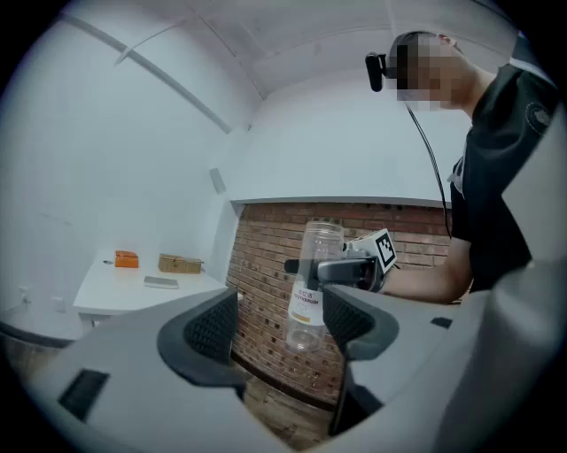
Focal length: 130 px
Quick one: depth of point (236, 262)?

110 centimetres.

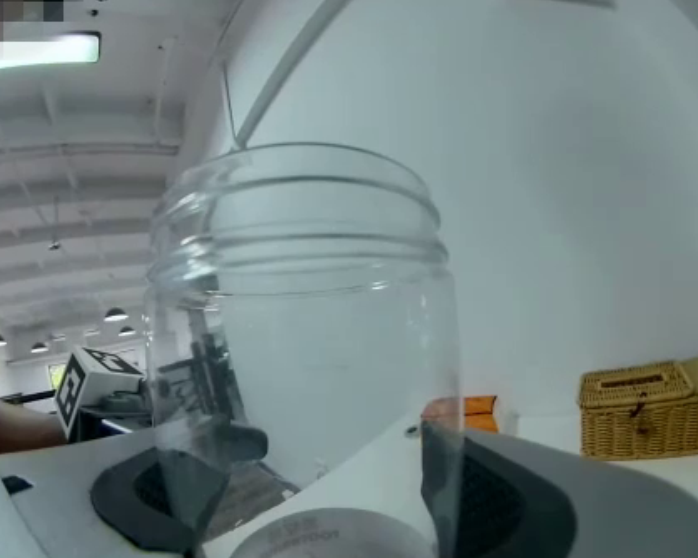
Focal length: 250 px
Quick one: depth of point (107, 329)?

410 centimetres.

